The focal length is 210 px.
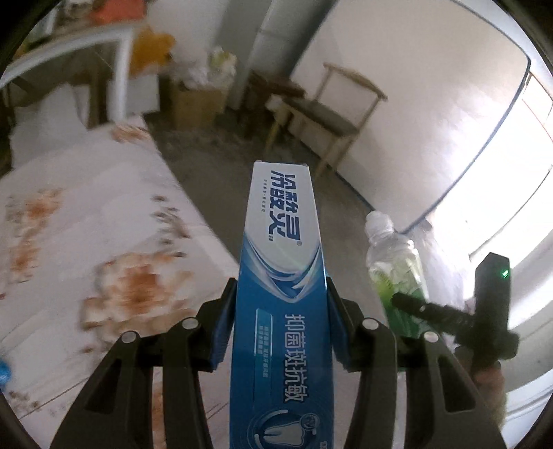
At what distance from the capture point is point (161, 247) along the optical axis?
221 millimetres

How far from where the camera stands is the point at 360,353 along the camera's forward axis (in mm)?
65

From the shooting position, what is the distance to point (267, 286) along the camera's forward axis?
101 millimetres

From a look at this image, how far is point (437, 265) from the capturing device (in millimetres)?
1342

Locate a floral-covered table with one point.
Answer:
(86, 241)

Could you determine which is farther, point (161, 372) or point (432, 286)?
point (432, 286)

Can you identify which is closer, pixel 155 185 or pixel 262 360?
pixel 262 360

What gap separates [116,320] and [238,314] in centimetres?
16.5

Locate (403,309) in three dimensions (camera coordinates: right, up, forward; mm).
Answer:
(137, -83, 191)

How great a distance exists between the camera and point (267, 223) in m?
0.122

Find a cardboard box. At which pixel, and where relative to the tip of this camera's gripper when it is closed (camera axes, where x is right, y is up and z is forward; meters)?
(196,102), offset (-0.492, 0.840, 0.937)

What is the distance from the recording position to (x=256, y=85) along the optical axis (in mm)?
1106

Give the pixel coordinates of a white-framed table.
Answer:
(121, 69)

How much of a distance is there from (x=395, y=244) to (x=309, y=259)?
183 mm

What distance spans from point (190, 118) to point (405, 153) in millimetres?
1367

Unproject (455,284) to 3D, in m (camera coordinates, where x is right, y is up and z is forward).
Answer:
(1.547, -0.444, 1.319)

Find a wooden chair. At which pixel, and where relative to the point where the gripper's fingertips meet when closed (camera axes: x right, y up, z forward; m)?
(331,114), offset (0.315, 0.714, 0.927)

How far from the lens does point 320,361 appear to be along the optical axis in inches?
3.10

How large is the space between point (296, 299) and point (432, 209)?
1430 mm

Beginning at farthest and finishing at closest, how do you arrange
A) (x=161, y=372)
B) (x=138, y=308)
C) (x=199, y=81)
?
(x=199, y=81) → (x=138, y=308) → (x=161, y=372)

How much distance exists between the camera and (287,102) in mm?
960
